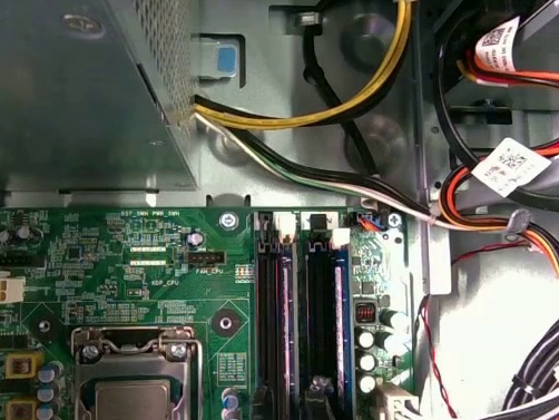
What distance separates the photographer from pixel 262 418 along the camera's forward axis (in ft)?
0.417

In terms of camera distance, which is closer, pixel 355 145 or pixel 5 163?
pixel 5 163

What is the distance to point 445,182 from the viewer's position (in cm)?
17.5

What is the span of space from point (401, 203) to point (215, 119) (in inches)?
3.33

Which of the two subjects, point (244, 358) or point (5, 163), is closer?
point (5, 163)

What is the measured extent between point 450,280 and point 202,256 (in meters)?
0.112

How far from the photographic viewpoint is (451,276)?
8.31 inches

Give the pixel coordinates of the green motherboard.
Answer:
(130, 250)

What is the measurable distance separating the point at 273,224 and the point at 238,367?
0.203 feet

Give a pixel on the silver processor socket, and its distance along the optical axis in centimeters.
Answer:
(136, 411), 17.0 centimeters

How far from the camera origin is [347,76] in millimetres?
216

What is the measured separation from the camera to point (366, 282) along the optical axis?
0.625 feet

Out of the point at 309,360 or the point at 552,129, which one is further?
the point at 552,129

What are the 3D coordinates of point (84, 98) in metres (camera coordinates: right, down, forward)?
(-0.041, -0.023, 0.091)

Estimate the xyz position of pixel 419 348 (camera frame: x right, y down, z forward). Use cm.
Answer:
(6.3, 6.3, 19.9)

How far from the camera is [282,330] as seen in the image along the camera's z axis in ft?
0.573

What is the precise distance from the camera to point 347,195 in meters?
0.199

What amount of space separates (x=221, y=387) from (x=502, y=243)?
147 millimetres

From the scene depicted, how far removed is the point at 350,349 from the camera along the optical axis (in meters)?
0.163
